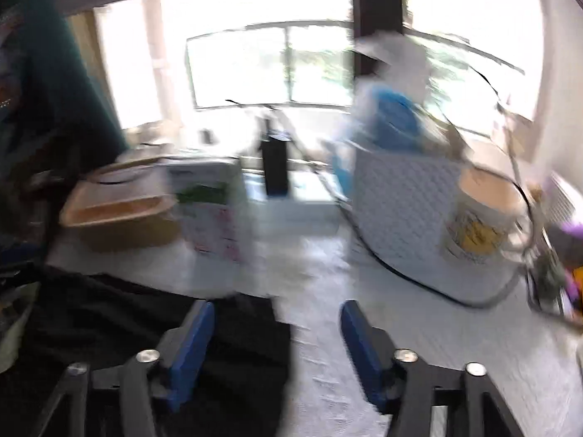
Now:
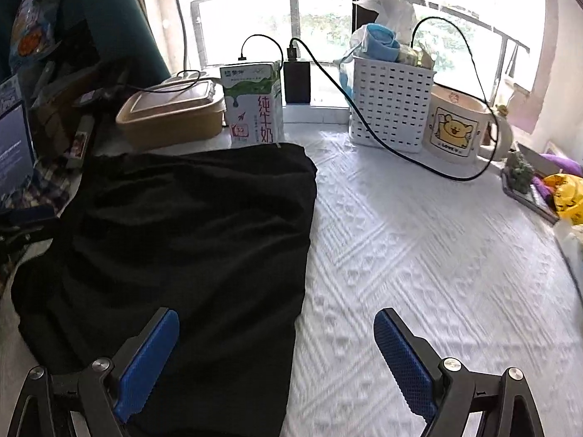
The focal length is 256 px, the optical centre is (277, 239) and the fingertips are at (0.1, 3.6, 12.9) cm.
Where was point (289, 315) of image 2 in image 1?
out of view
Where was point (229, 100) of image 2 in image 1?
[181, 208]
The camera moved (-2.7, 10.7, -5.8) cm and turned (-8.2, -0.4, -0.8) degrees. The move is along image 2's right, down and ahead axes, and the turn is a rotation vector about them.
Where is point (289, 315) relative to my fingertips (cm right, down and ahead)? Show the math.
In image 1: out of view, so can't triangulate
Depth by eye: about 15.2 cm
Right of the camera: about 0.7 cm
Down from the camera: about 4.7 cm
Offset = (right, down, depth) - fingertips = (0.7, 4.7, 15.2) - (0.1, 3.6, 12.9) = (0.6, 1.1, 2.3) cm
Would the fingertips close on that exact spot? no
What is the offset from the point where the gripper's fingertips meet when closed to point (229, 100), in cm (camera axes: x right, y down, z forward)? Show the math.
In image 1: (181, 208)
Lens distortion: too large to triangulate
Depth by eye: about 27.3 cm
Right of the camera: about -5.8 cm
Down from the camera: about -16.8 cm
Offset = (right, down, depth) - fingertips = (-5.8, -16.8, 27.3) - (0.1, 3.6, 12.9) = (-5.9, -20.4, 14.4) cm
Would the fingertips close on that exact spot? no
